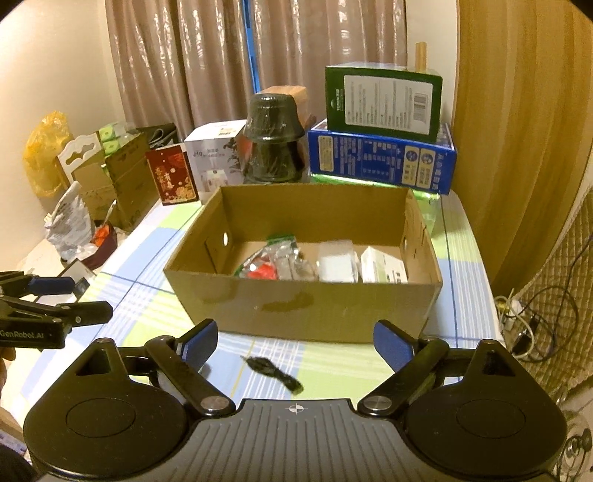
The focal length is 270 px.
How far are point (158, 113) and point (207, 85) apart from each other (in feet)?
1.434

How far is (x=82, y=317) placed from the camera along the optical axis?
15.9 centimetres

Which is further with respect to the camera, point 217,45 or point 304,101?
point 217,45

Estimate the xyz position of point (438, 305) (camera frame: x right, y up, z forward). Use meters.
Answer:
(0.227, -0.082, 0.387)

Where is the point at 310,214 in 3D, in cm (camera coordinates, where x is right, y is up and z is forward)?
(2.9, 6.5, 46.8)

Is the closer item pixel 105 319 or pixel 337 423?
pixel 337 423

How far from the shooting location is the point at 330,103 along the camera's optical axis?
1.406 feet

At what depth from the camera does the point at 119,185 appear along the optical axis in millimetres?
1028

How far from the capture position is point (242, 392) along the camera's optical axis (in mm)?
317

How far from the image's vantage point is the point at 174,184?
0.624m

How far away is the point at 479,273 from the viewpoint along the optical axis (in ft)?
1.383

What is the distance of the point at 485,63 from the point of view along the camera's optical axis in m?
0.399

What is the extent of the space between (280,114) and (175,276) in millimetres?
331

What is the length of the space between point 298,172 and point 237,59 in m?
1.082

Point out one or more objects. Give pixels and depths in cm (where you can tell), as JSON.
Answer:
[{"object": "green-and-red packet", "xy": [267, 260], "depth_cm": 41.6}, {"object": "black cable", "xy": [272, 373]}, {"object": "open cardboard box", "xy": [308, 308], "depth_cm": 30.9}, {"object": "white box", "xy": [384, 269], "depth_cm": 39.2}]

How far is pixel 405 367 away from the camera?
7.0cm

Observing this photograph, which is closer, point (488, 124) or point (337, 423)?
point (337, 423)

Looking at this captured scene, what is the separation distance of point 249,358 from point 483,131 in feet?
2.299
